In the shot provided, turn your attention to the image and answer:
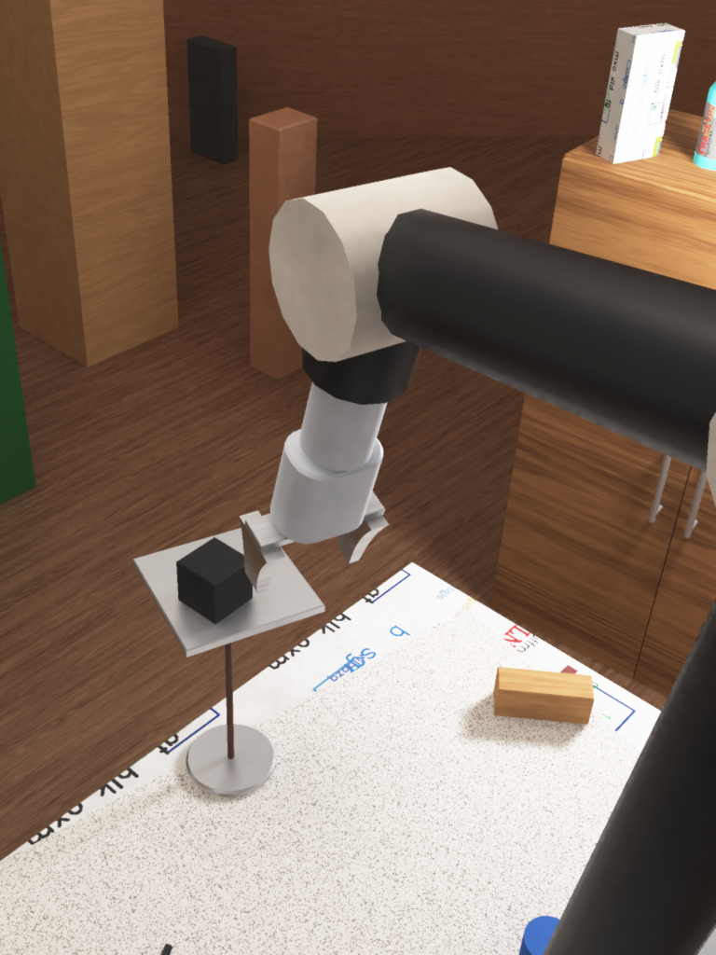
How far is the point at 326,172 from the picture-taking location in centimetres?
390.3

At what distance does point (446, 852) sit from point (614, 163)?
1.05 metres

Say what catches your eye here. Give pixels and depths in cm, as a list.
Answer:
- block (543,695): 112.4 cm

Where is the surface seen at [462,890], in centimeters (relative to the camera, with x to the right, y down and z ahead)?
(9.0, 35.5, 98.5)

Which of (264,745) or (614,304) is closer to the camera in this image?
(614,304)

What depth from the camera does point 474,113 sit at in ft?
13.78

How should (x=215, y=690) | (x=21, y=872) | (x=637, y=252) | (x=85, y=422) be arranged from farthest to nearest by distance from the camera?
(x=85, y=422)
(x=215, y=690)
(x=637, y=252)
(x=21, y=872)

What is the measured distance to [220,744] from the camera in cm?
109.0

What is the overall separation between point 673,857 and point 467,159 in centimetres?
383.4

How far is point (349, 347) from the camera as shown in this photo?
54.7 cm

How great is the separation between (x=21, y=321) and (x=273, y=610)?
2201 mm

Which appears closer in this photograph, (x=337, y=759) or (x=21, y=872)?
(x=21, y=872)

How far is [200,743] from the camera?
109.0 centimetres

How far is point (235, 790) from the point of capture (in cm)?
104.8

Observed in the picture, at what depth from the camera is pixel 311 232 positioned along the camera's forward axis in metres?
0.55

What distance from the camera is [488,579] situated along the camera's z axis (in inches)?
88.02

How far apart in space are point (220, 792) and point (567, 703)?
13.72 inches

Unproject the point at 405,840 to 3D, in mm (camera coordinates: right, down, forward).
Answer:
(42, 325, 1023)
